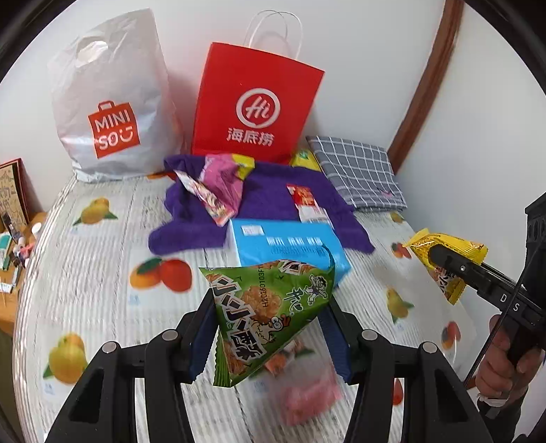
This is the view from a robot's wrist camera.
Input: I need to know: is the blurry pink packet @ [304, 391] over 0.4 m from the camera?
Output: no
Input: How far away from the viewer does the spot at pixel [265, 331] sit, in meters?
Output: Roughly 0.084 m from the viewpoint.
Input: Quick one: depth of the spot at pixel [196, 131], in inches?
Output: That's 14.7 in.
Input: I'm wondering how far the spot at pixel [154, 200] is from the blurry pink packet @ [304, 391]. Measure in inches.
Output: Close to 14.1 in.
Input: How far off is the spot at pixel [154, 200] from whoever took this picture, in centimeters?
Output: 32.8 cm from the camera.
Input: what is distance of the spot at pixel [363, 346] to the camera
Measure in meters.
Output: I'd estimate 0.064 m.
